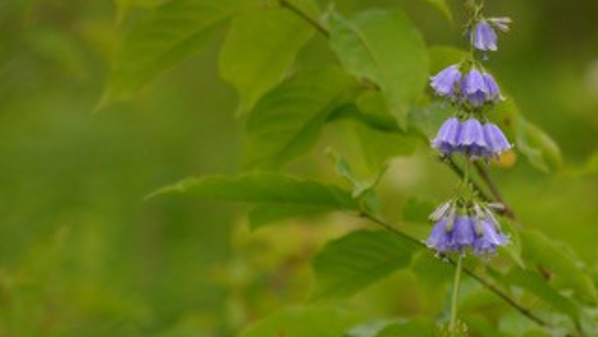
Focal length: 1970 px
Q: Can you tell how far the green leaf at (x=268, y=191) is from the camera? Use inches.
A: Estimated at 31.7 in.
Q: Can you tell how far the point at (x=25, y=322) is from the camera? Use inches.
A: Estimated at 39.3 in.
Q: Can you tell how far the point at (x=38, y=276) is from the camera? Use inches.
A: Estimated at 39.5 in.
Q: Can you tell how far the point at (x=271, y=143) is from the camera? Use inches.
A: Estimated at 34.2 in.
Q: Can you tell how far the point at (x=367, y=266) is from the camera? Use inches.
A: Estimated at 33.6 in.
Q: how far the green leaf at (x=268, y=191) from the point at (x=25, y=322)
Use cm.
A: They're about 24.3 cm apart.
